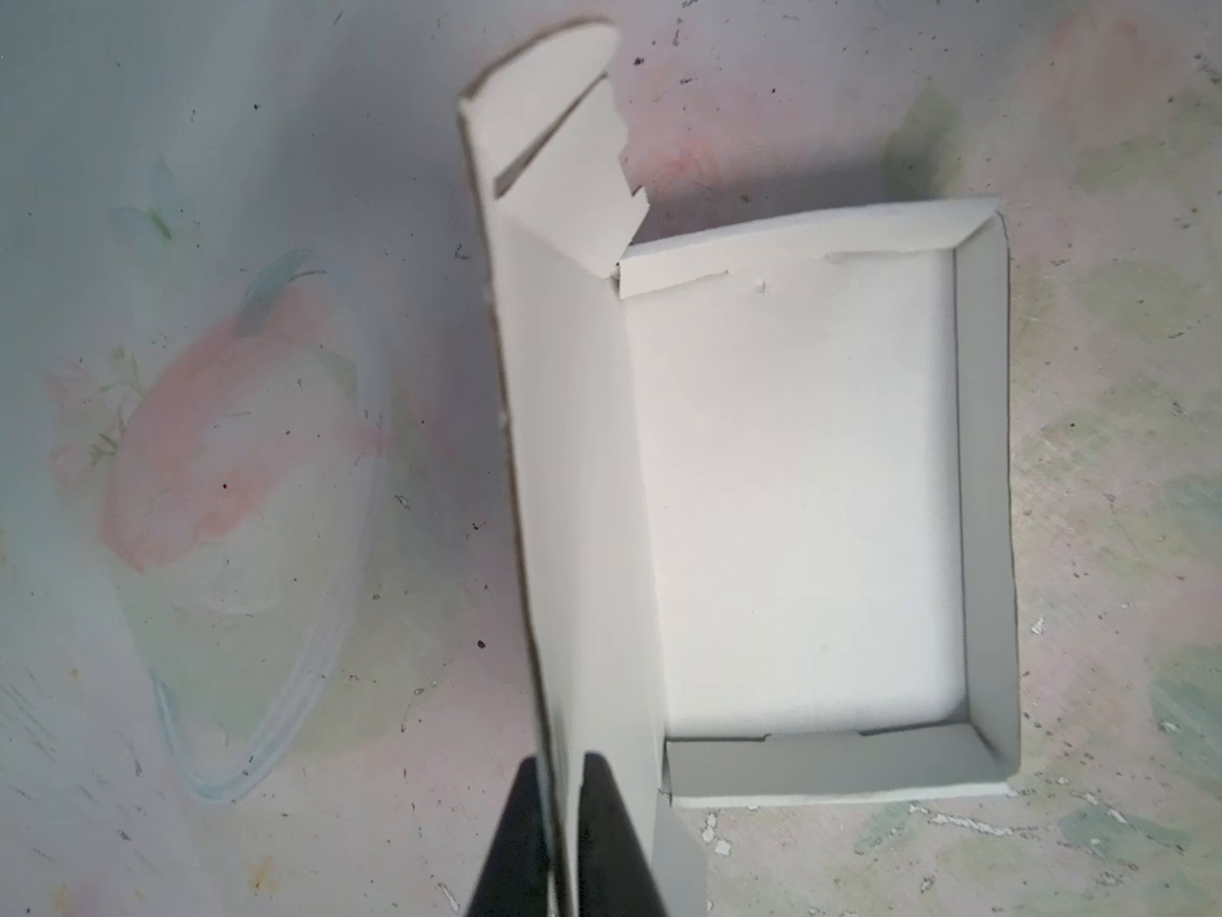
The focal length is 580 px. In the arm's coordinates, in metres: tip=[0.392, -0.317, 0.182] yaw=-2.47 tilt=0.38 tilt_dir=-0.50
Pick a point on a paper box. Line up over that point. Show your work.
Paper box: at (757, 399)
Where the gripper would land: (565, 722)
Offset right in the image ≈ 0.060 m
Offset up in the image ≈ 0.050 m
Image right, in the arm's axes = (cos(yaw), sin(yaw)) = (cos(-2.47), sin(-2.47)) = (-0.783, -0.622)
Image up, in the arm's axes = (-sin(yaw), cos(yaw)) = (0.622, -0.783)
Move = offset right × image right + offset up × image up = 0.060 × (-0.783, -0.622) + 0.050 × (0.622, -0.783) = (-0.016, -0.076) m
New position = tip + move = (0.392, -0.317) + (-0.016, -0.076) = (0.376, -0.393) m
Length of the move = √((-0.016)² + (-0.076)²) = 0.078 m
Already lined up (within 0.02 m)? 0.078 ≥ 0.02, so no
